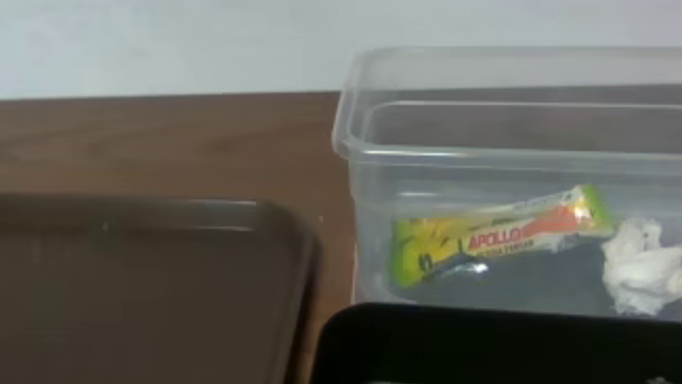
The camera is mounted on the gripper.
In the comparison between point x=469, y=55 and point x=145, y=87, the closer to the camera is point x=469, y=55.
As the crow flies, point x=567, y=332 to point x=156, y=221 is 0.26 m.
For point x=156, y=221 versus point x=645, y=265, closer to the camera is point x=645, y=265.
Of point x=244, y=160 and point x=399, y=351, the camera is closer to point x=399, y=351.
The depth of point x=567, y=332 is 0.30 m.
